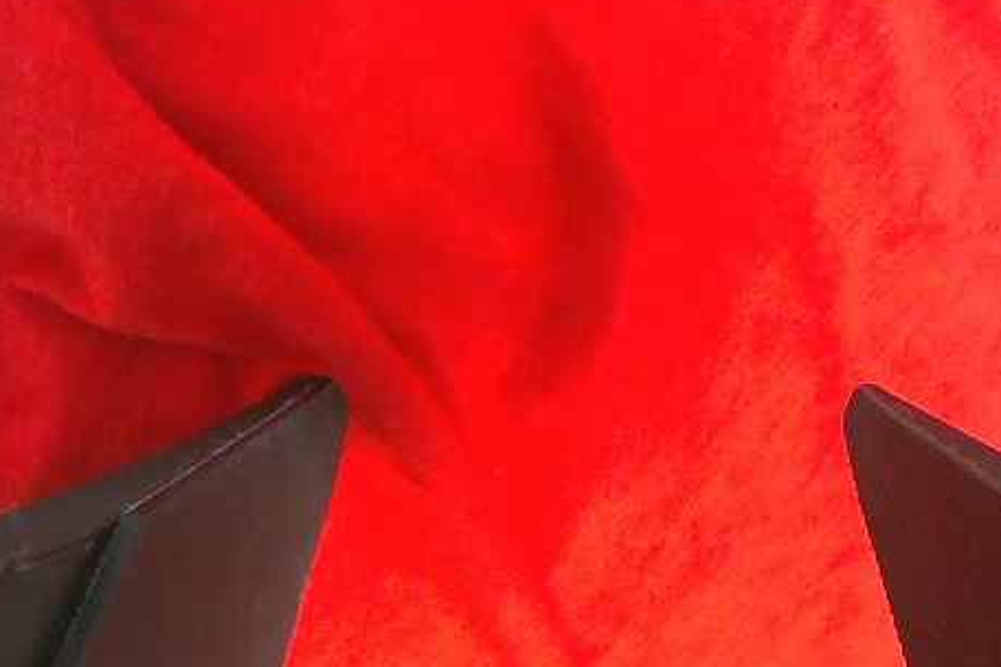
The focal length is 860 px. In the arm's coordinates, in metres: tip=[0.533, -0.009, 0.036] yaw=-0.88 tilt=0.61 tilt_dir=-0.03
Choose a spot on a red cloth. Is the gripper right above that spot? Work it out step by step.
Red cloth: pixel (609, 112)
Where the gripper would land: (547, 352)
Error right in the picture ~ 0.011 m
Error up in the picture ~ 0.045 m
Picture right, in the arm's axes = (cos(yaw), sin(yaw)) = (cos(-0.88), sin(-0.88)) = (0.637, -0.771)
Picture up, in the arm's axes = (-sin(yaw), cos(yaw)) = (0.771, 0.637)
Move = error right * picture right + error up * picture up = 0.011 * (0.637, -0.771) + 0.045 * (0.771, 0.637) = (0.042, 0.020) m
Target = tip + move = (0.533, -0.009) + (0.042, 0.020) = (0.575, 0.011) m
Length of the move = sqrt(0.042**2 + 0.020**2) = 0.047 m
Lined up (within 0.02 m)? 0.047 >= 0.02, so no
